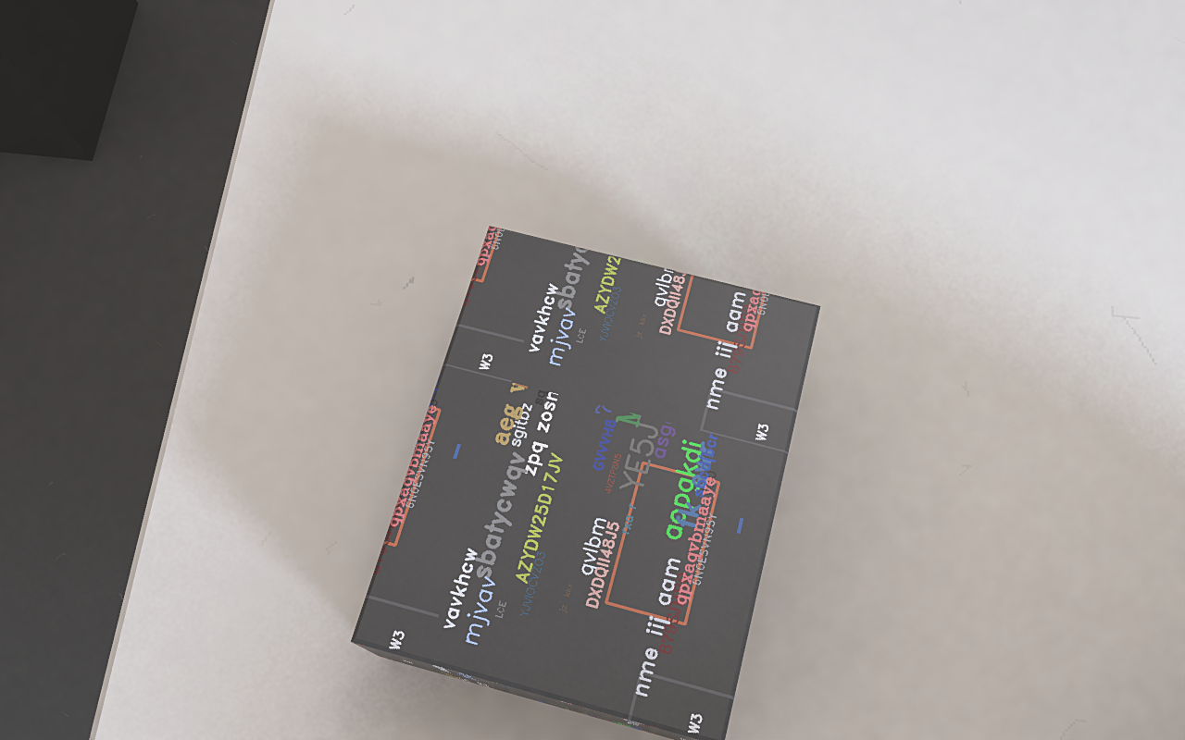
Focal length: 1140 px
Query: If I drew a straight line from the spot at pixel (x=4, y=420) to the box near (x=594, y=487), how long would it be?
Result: about 1212 mm
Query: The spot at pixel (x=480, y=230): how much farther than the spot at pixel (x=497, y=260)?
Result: about 36 mm
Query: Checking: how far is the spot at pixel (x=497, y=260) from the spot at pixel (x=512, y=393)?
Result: about 28 mm
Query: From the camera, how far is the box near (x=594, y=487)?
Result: about 206 mm
